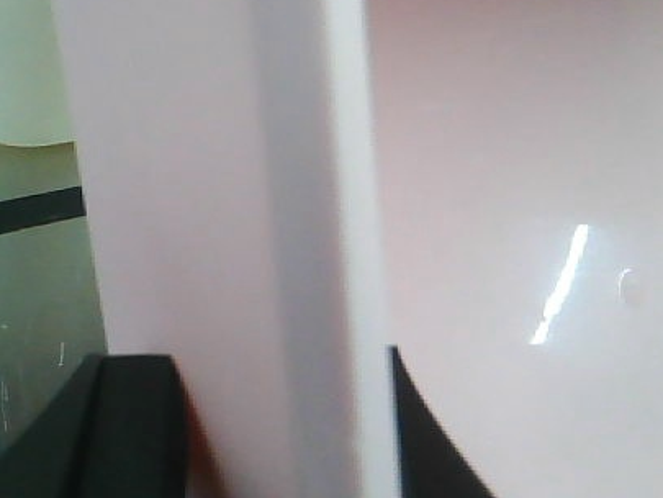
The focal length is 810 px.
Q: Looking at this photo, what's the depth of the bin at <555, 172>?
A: The bin at <555, 172> lies at roughly 22.4 centimeters from the camera.
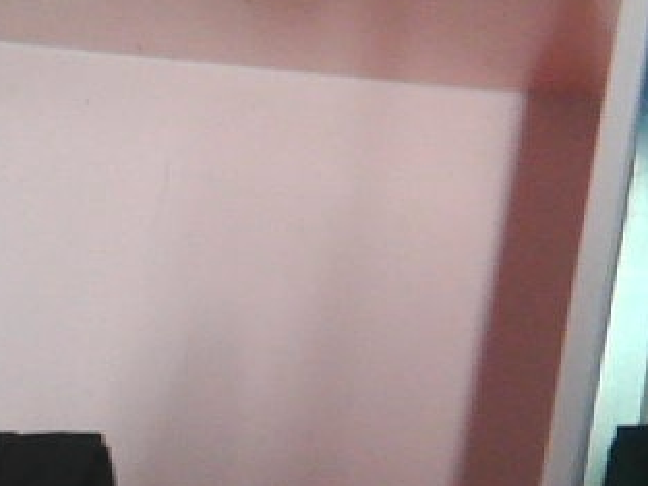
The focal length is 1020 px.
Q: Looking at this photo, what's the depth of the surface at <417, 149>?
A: The surface at <417, 149> lies at roughly 24.0 centimeters from the camera.
